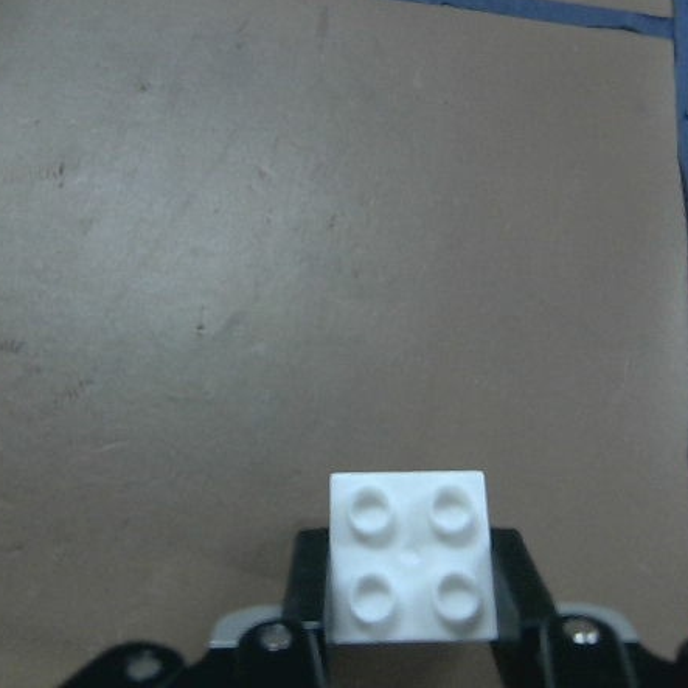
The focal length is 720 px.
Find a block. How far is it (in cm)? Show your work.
Position in the image: (410, 559)
Edges: (408, 473), (411, 640)
Span in pixels = sqrt((411 - 408)^2 + (640 - 473)^2) = 167 px
Real span ≈ 3.1 cm
Distance = focal length * real span / span in pixels = 720 * 3.1 / 167 = 13.4 cm
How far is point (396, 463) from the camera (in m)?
0.179
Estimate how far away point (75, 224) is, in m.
0.203
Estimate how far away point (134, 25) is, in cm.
23.4
